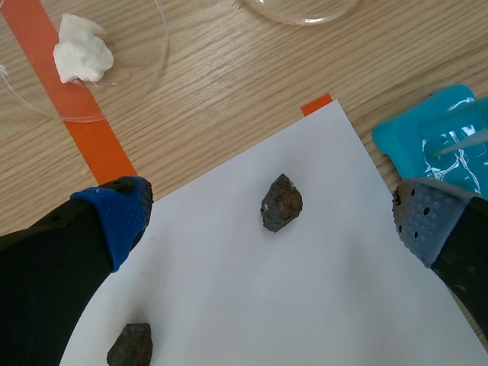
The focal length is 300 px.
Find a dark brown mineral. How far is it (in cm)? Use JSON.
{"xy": [281, 201], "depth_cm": 13.9}
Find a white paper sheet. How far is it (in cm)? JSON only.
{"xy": [320, 306], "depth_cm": 16.3}
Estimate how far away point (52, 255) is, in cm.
6.8
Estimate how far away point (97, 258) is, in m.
0.084
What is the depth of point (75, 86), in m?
0.159
